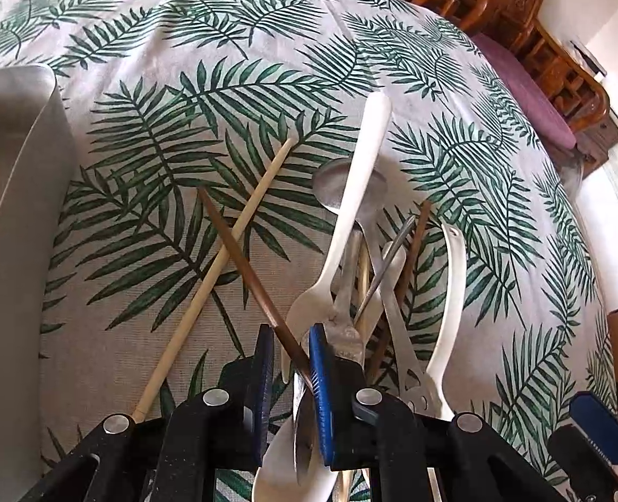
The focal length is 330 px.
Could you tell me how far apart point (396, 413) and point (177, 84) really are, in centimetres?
22.0 cm
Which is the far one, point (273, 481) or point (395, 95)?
Point (395, 95)
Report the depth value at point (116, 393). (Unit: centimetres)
10.9 cm
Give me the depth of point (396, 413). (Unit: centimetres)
7.0 cm
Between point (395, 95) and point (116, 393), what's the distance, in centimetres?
29.6 cm
